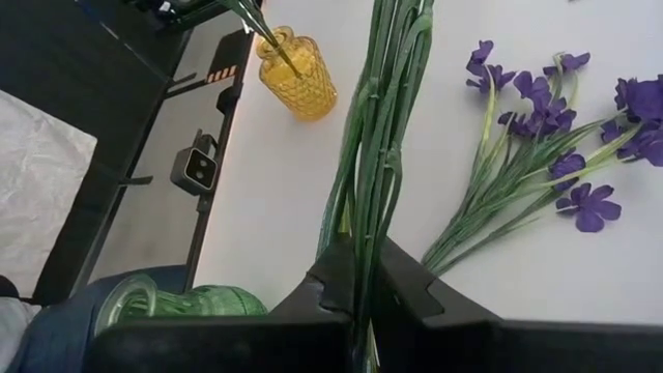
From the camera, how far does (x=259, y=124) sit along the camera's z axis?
459 millimetres

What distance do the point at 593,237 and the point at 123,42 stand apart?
2858mm

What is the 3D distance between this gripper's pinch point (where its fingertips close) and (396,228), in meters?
0.202

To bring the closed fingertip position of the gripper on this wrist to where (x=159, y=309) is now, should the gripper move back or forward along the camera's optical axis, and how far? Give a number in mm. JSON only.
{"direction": "forward", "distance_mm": 98}

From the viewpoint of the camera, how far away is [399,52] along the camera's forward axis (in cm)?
8.5

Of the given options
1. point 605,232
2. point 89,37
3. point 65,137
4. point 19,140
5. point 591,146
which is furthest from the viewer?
point 89,37

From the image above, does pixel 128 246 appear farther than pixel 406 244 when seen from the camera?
Yes

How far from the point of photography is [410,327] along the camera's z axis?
0.063m

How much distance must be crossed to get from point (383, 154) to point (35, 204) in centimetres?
221.7

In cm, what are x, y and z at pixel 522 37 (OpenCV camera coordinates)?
(19.6, -15.6, 34.4)

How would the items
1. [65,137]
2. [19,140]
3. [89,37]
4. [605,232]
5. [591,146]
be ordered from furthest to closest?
[89,37] → [65,137] → [19,140] → [591,146] → [605,232]

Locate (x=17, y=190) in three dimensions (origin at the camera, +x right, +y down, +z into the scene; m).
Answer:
(-1.548, 0.009, 1.620)

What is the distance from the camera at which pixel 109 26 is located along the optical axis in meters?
2.228

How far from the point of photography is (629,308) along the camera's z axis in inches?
8.27

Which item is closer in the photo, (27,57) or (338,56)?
(338,56)

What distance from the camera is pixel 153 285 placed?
0.697 ft

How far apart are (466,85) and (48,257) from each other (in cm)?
215.9

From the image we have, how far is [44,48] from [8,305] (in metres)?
1.829

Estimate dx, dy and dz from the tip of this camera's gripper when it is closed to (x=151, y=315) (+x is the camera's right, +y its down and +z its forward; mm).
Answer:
(-120, 58, 91)

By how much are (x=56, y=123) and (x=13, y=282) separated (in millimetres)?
841

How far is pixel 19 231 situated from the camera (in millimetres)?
1612

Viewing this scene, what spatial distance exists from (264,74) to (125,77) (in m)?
2.437

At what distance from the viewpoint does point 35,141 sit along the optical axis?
1.720 m

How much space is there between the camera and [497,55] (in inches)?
13.63

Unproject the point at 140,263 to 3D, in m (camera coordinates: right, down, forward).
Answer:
(-1.020, 0.398, 1.755)

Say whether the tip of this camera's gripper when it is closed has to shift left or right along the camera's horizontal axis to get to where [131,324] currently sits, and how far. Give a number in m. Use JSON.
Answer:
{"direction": "left", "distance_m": 0.032}

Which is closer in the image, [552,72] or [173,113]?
[552,72]
